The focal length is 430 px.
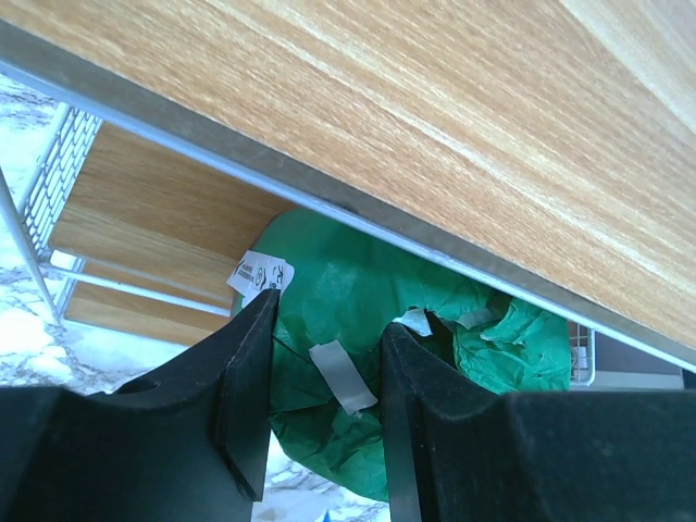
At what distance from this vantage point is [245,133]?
67 mm

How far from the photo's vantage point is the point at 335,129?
0.250 feet

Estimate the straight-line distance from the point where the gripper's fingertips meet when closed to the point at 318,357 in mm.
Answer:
38

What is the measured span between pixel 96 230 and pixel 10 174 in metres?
0.282

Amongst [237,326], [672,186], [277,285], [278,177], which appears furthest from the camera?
[672,186]

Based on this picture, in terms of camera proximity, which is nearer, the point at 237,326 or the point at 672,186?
the point at 237,326

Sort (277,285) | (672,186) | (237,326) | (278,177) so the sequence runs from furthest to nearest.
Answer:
(672,186) → (277,285) → (237,326) → (278,177)

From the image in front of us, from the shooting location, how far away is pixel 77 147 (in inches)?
7.29

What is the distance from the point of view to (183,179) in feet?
0.742

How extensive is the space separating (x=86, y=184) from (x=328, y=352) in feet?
0.536

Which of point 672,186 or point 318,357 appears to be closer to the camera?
point 318,357

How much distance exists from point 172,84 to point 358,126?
0.032 m

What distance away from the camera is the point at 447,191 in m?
0.088

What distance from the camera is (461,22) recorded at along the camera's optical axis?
0.102 meters

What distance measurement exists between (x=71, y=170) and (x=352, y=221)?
16.5cm

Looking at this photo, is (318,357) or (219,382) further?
(318,357)

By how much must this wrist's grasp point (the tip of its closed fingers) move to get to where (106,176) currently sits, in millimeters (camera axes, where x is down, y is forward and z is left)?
(-63, 58, 114)

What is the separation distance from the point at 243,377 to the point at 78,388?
391mm

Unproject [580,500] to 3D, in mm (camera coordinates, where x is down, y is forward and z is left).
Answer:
(16, 29, -16)

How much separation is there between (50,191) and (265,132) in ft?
0.467

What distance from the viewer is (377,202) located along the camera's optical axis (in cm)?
8.0

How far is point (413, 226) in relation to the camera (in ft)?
0.281

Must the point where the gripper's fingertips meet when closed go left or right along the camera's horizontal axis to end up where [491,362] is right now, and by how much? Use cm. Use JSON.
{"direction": "right", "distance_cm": 5.2}

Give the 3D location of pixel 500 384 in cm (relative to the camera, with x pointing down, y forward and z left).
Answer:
(3.9, 13.9, -4.9)

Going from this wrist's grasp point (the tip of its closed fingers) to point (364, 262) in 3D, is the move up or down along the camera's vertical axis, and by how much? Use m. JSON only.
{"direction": "up", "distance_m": 0.020}

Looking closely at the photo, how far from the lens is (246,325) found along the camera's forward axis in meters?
0.105

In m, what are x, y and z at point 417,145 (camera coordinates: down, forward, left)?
(-0.025, 0.086, -0.013)
